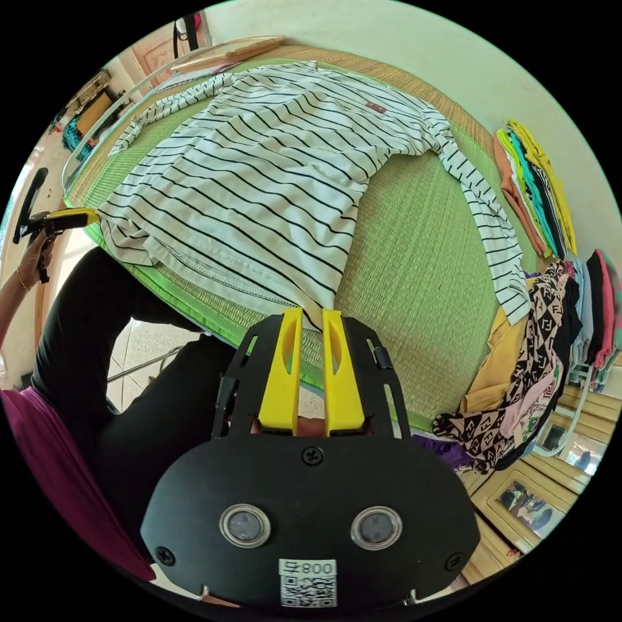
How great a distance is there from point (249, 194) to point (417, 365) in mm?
309

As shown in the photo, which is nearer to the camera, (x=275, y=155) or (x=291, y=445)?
(x=291, y=445)

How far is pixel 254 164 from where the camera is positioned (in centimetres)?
18.9

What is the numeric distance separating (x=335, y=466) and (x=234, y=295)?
185 mm

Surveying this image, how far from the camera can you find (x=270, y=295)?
189 millimetres

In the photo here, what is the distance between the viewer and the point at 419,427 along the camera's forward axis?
20.5 centimetres

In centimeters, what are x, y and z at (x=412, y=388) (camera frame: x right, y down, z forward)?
(13.5, 9.7, 20.7)

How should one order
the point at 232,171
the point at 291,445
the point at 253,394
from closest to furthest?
1. the point at 291,445
2. the point at 253,394
3. the point at 232,171

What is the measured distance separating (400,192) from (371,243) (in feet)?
0.347

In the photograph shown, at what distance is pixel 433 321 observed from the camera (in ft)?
0.703

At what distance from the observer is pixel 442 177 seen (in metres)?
0.218

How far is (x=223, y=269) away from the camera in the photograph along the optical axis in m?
0.185

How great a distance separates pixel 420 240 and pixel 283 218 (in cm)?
18.8

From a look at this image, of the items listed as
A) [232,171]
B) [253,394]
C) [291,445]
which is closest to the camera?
[291,445]

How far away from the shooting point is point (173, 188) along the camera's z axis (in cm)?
17.8

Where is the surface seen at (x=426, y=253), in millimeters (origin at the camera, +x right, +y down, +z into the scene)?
(163, -85, 216)

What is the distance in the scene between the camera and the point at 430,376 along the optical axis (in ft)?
0.688

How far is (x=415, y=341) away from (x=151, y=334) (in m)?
1.103

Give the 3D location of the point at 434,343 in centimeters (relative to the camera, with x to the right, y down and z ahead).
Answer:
(17.0, 3.9, 21.3)

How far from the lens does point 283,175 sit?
0.642 feet

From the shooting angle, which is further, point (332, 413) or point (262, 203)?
point (262, 203)

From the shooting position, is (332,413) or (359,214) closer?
(332,413)

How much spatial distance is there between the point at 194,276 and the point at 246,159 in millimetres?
175
